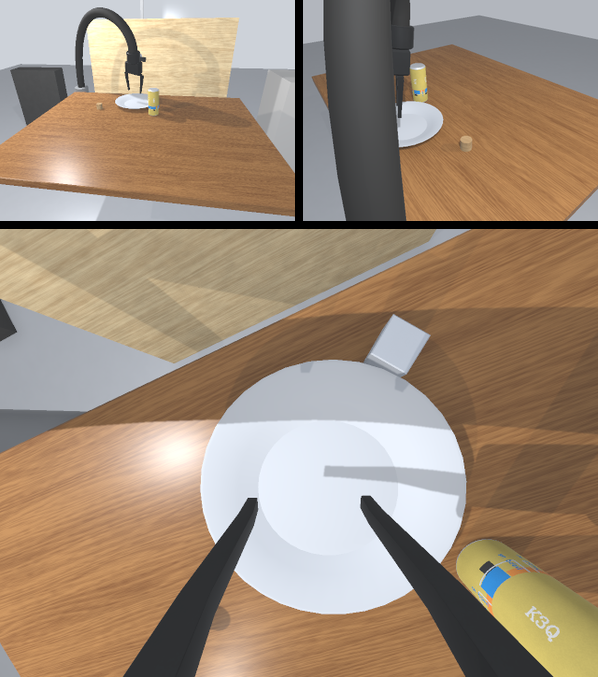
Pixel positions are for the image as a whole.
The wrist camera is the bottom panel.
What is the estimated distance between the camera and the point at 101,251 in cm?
44.5

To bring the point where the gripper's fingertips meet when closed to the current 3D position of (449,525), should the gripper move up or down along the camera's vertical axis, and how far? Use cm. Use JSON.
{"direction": "down", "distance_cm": 2.9}

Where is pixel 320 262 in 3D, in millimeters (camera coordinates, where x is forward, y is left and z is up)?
(735, -65, 590)

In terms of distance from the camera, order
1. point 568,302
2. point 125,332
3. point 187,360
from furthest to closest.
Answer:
point 187,360
point 125,332
point 568,302

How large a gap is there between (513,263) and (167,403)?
325mm

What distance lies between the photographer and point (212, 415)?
233 mm

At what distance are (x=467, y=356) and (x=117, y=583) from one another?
42.8cm

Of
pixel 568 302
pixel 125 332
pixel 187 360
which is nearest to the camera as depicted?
pixel 568 302

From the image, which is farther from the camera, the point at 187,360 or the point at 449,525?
the point at 187,360

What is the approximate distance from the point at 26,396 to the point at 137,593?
1.40 m

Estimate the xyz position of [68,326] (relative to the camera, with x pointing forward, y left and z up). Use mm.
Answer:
(1020, 990, 544)

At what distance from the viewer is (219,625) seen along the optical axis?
0.878 feet

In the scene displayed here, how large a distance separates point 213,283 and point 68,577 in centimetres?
70.7

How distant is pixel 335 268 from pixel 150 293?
22.65 inches

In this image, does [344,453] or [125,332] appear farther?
[125,332]

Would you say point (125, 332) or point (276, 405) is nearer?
point (276, 405)

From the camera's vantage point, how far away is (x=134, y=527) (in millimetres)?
258

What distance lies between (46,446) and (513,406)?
1.515 feet

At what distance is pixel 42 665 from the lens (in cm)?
29.8

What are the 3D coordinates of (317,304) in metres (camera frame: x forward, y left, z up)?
(0.210, -0.016, 0.131)

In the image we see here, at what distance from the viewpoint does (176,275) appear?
567 millimetres

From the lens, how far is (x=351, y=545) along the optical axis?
236 mm

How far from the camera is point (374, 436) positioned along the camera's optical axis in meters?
0.22

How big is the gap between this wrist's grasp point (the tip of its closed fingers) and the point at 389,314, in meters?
0.18

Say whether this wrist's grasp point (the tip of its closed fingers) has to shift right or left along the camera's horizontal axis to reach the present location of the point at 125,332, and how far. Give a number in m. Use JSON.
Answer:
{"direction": "left", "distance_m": 0.517}

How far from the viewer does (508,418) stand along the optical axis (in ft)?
0.69

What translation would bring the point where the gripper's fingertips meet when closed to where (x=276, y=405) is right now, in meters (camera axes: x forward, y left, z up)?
(0.046, 0.028, 0.077)
